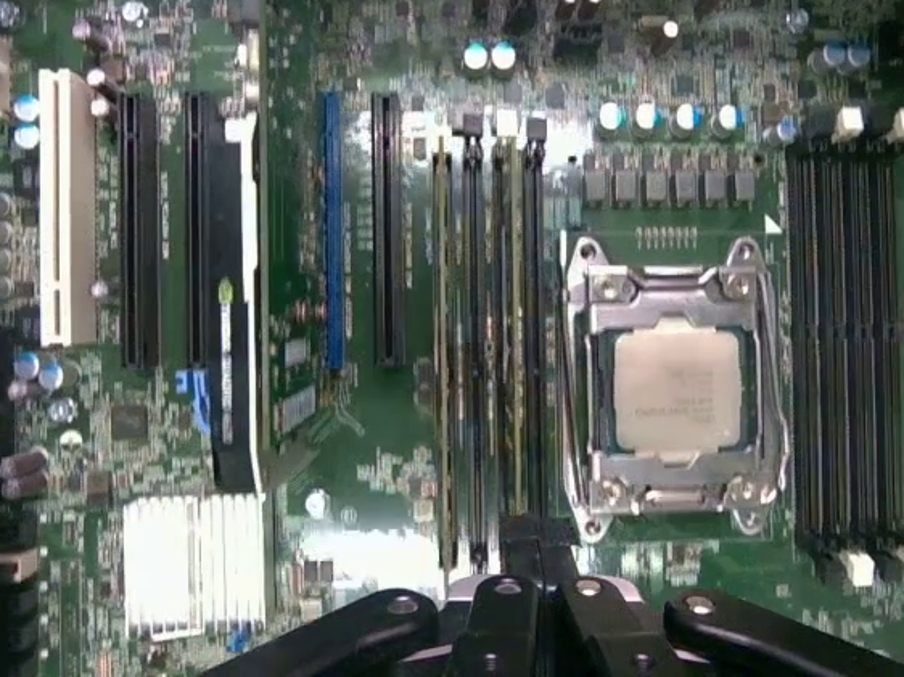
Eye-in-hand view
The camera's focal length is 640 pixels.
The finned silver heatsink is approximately 43 mm in width.
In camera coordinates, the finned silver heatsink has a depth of 201 mm.
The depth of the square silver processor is 213 mm.
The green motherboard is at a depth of 214 mm.
